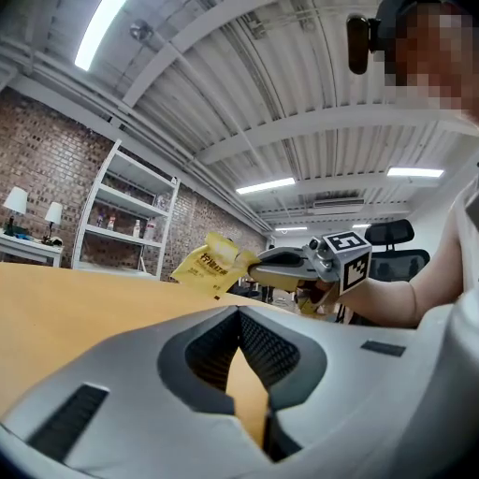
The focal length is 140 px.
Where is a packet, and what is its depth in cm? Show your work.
Location: (213, 266)
Endpoints: (195, 248), (233, 285)
Apparent size = sqrt((233 - 195)^2 + (285 - 248)^2) = 53 px
Actual size ≈ 7.6 cm
Depth = focal length * actual size / apparent size = 140 * 7.6 / 53 = 20.1 cm
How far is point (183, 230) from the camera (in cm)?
265.1
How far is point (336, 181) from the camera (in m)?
2.562
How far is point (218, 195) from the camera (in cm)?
351.0
